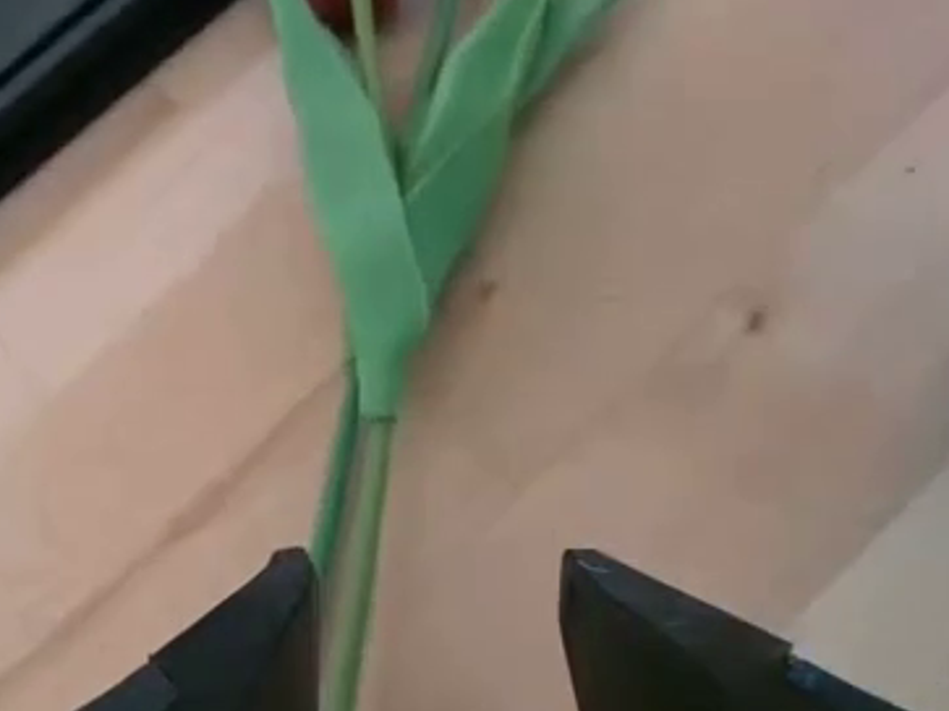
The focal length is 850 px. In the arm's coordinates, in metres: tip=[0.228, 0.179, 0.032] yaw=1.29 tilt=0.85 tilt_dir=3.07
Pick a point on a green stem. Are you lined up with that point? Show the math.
Green stem: pixel (346, 626)
Going straight down, the gripper lands at: (474, 671)
Gap right in the picture ≈ -0.022 m
Gap up in the picture ≈ 0.009 m
Picture right, in the arm's axes = (cos(yaw), sin(yaw)) = (cos(1.29), sin(1.29)) = (0.277, 0.961)
Picture up, in the arm's axes = (-sin(yaw), cos(yaw)) = (-0.961, 0.277)
Move = gap right · picture right + gap up · picture up = -0.022 · (0.277, 0.961) + 0.009 · (-0.961, 0.277) = (-0.015, -0.019) m
New position = tip + move = (0.228, 0.179) + (-0.015, -0.019) = (0.213, 0.160) m
Distance to move = √((-0.015)² + (-0.019)²) = 0.024 m
Lined up (within 0.02 m)? 0.024 ≥ 0.02, so no
